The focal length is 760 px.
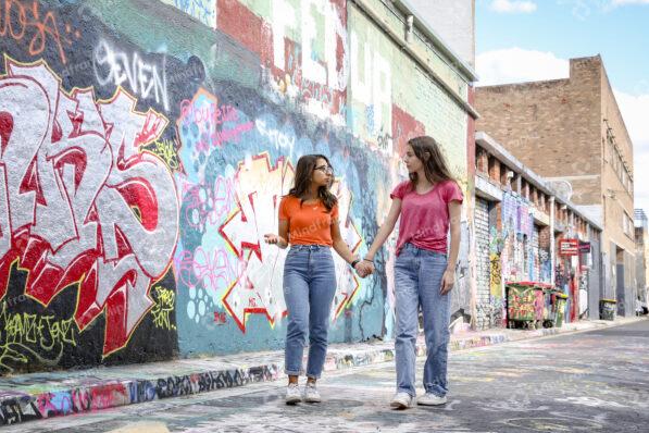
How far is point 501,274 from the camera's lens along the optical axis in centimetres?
2087

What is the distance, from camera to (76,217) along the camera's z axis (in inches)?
242

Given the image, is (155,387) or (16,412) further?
(155,387)

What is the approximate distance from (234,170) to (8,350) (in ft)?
12.1

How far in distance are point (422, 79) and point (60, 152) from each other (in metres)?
10.9

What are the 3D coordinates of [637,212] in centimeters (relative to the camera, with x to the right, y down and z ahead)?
(3097, -38, 7473)

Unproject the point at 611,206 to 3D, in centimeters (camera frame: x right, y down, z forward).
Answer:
(1828, -66, 4811)

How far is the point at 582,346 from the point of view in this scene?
13052 mm

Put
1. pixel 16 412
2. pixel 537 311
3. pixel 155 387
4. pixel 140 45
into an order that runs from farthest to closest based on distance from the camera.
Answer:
pixel 537 311 → pixel 140 45 → pixel 155 387 → pixel 16 412

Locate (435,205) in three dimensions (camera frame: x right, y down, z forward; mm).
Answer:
(758, -78, 5164)

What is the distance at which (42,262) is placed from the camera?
5.77 m

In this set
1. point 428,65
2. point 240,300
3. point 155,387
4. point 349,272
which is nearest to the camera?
point 155,387

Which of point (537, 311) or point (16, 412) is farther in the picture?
point (537, 311)

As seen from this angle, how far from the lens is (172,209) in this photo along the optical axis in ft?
24.2

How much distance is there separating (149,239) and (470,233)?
1255cm

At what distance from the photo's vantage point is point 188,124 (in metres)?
7.71

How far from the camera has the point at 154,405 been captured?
17.3 ft

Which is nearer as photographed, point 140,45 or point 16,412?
point 16,412

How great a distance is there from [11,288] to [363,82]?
818 centimetres

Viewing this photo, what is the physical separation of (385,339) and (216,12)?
6728 millimetres

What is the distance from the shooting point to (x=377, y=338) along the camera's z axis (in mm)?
12695

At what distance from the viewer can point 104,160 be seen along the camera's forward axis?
650 cm

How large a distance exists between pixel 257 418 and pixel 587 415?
208cm
